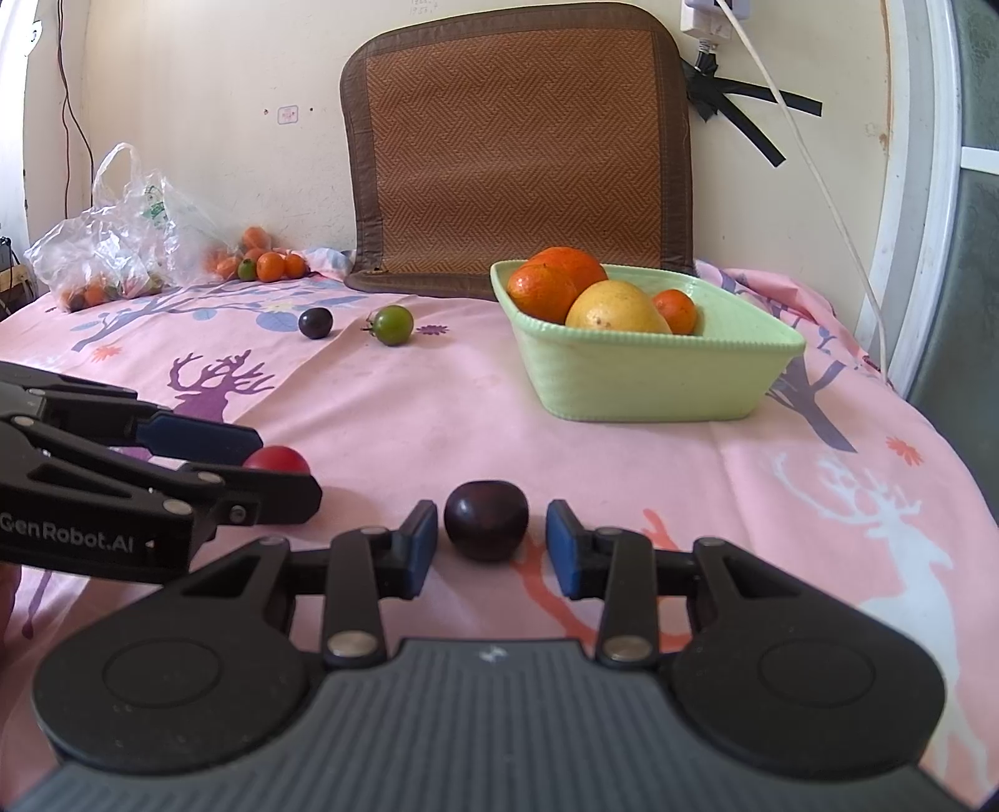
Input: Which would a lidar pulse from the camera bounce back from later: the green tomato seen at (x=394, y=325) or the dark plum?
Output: The green tomato
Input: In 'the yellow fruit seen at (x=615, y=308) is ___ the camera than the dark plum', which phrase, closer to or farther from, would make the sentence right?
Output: Farther from
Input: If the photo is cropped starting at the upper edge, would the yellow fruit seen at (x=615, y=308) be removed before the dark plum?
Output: Yes
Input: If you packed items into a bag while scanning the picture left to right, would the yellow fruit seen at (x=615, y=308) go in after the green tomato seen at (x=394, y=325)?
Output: Yes
